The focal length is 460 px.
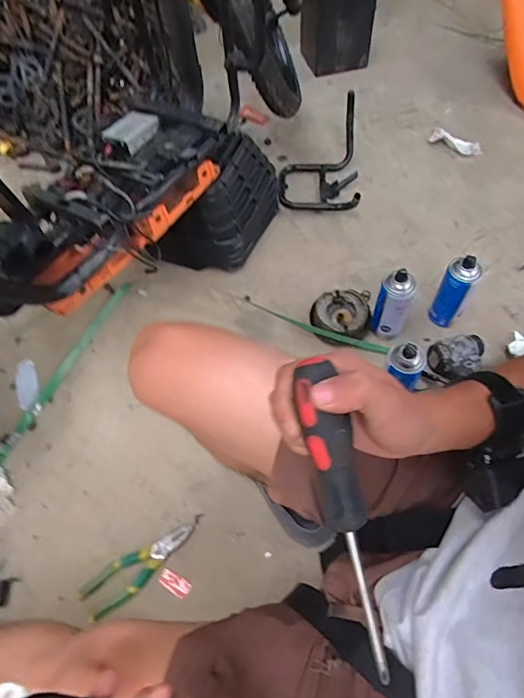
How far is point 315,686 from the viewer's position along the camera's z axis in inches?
15.72

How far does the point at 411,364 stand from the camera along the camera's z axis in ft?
2.51

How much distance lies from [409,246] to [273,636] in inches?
36.91

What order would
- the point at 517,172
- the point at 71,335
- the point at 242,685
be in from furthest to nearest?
the point at 517,172 → the point at 71,335 → the point at 242,685

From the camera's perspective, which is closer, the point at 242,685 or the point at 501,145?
the point at 242,685

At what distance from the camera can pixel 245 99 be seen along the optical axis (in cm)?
145.2

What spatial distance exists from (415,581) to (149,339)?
1.085 ft

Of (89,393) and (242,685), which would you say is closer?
(242,685)

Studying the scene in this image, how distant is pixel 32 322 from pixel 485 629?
1.01 meters

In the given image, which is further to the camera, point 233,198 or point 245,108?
point 245,108

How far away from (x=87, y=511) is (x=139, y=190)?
0.57 m

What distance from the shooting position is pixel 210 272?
109.7 cm

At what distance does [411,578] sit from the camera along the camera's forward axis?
0.38 meters

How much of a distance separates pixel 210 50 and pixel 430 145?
72.6 cm

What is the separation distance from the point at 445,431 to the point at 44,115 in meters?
1.46

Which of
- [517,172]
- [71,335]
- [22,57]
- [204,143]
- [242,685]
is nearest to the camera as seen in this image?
[242,685]

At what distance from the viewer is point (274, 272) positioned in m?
1.08

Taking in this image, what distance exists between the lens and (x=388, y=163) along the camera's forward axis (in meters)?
1.28

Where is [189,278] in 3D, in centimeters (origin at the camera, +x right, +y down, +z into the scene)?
(-16.6, -16.3, 108.8)

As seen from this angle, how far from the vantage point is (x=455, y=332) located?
3.219ft

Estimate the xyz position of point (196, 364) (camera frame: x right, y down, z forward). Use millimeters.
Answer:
(-62, 15, 454)

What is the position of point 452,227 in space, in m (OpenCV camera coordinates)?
(0.483, -0.305, 1.150)

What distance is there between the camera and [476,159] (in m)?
1.30
